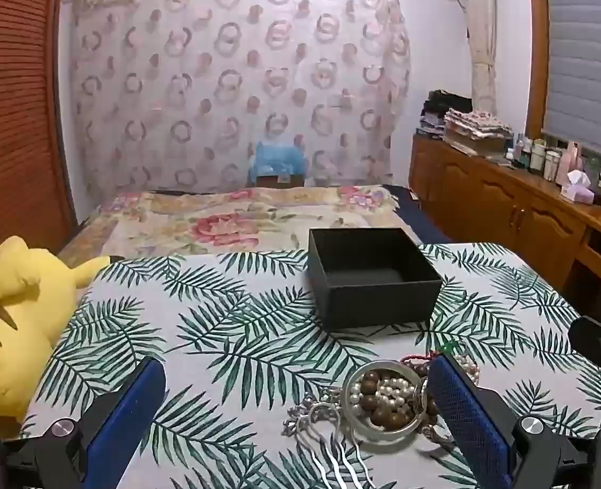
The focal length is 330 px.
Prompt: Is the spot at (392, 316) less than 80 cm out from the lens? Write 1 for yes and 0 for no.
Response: 1

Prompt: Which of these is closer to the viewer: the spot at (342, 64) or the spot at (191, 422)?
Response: The spot at (191, 422)

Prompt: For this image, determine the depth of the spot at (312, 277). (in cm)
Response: Roughly 40 cm

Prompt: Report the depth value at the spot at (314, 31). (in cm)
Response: Roughly 183 cm

